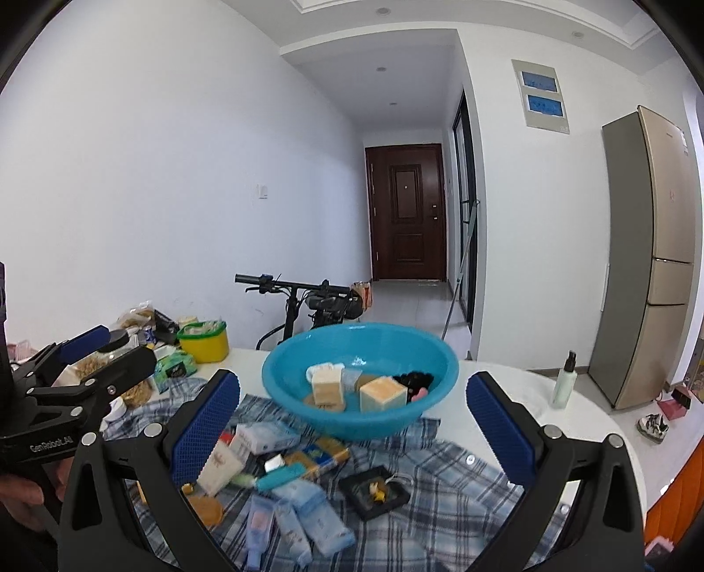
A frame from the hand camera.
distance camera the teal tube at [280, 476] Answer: 275mm
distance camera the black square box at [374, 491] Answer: 254mm
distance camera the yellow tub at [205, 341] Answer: 607mm
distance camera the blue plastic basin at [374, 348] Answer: 590mm
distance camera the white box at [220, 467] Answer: 275mm
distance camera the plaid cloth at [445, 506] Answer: 239mm
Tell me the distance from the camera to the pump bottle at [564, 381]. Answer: 345mm
